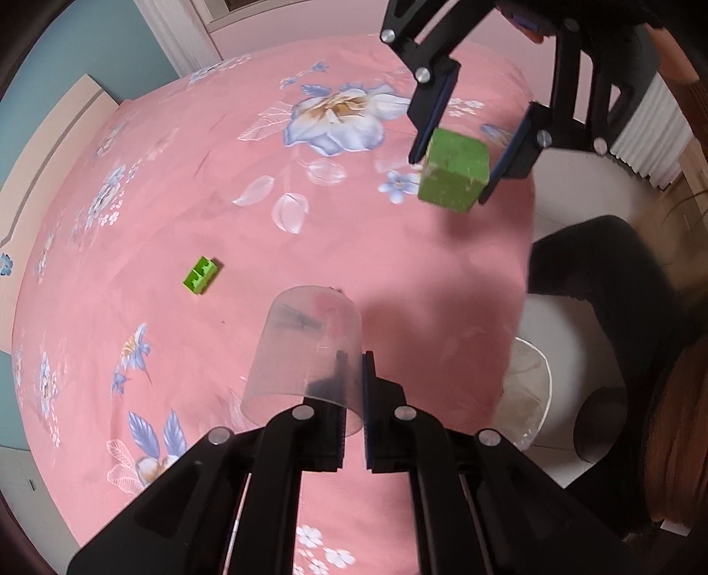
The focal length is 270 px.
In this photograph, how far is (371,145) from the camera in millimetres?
308

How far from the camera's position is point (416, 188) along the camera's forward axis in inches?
10.22

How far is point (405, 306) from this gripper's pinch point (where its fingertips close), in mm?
107

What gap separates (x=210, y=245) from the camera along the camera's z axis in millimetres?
310

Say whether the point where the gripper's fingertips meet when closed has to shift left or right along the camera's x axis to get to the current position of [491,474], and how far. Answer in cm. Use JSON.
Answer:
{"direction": "right", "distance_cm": 3.3}

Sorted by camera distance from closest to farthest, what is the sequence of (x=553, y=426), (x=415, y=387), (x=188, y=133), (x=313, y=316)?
(x=313, y=316), (x=415, y=387), (x=188, y=133), (x=553, y=426)

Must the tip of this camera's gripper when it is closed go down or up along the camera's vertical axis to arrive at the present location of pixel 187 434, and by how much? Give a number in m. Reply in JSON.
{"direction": "down", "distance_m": 0.125}

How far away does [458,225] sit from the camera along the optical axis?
24.1 cm

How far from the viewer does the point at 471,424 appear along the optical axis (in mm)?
191

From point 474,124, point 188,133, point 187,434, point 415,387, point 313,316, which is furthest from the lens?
point 188,133

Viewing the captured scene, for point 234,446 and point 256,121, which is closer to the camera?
point 234,446

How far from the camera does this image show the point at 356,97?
0.359 metres

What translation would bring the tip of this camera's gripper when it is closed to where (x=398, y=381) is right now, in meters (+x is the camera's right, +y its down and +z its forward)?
(0.033, 0.035, 0.075)

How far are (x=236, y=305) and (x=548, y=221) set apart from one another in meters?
1.043

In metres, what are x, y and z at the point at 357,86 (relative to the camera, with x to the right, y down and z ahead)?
(0.002, -0.368, 0.378)

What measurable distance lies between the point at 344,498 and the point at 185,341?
0.243m

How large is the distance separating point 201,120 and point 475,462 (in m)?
0.702

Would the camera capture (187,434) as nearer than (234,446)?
No

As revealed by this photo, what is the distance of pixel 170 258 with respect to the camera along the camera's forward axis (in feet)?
1.043

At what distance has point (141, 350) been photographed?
0.880 ft

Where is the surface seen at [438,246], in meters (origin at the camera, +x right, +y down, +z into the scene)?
(0.075, -0.043, 0.237)

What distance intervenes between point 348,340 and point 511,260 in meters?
0.206

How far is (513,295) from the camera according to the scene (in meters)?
0.226

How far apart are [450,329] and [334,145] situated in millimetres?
270

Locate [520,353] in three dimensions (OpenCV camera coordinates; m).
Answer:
(0.337, 0.123, 0.477)

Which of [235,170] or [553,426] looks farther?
[553,426]

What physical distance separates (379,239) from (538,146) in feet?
0.589
